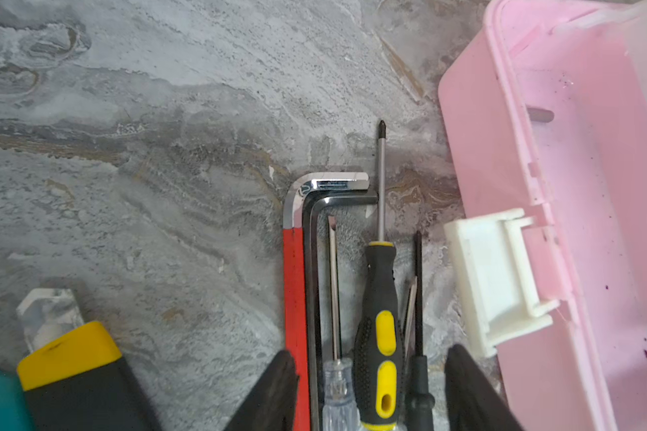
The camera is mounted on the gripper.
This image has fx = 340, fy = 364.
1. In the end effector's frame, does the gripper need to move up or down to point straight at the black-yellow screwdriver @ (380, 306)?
down
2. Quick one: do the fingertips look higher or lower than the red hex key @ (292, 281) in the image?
lower
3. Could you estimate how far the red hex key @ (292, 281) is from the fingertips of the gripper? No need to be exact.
4in
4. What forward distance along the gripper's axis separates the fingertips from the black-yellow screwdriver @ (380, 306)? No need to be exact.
3in
